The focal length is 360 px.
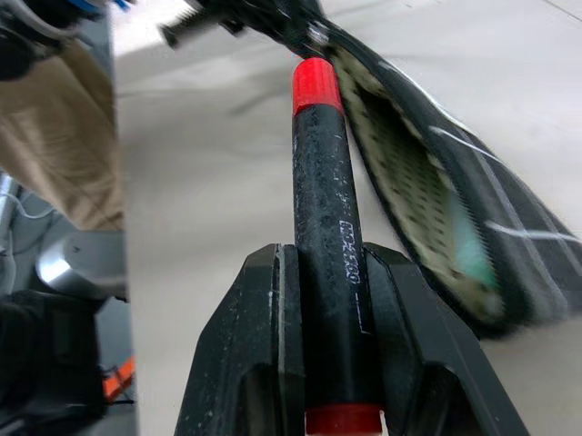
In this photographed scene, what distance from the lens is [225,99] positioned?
316mm

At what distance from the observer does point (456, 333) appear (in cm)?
6.1

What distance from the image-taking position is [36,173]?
0.829 meters

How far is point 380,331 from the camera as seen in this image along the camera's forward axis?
0.071 metres

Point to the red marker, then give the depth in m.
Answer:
[325,173], 0.100 m

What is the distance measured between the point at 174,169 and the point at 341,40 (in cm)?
16.1

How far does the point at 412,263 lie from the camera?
7.5 cm

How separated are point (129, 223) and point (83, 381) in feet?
0.586

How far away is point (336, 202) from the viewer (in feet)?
0.308

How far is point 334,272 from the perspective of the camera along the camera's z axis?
0.261ft

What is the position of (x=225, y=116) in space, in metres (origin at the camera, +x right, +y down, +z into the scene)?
(-0.050, -0.084, 0.305)

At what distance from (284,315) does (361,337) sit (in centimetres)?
1.8

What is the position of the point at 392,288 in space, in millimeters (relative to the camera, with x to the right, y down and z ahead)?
(21, 14, 69)

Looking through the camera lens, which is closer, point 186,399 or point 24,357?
point 186,399

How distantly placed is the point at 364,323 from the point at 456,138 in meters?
0.114

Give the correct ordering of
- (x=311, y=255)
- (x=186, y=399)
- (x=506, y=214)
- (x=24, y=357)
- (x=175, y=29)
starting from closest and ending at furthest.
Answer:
(x=186, y=399) < (x=311, y=255) < (x=506, y=214) < (x=175, y=29) < (x=24, y=357)

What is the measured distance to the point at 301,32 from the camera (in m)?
0.204

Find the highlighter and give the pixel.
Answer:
[468,258]

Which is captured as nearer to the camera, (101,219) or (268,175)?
(268,175)
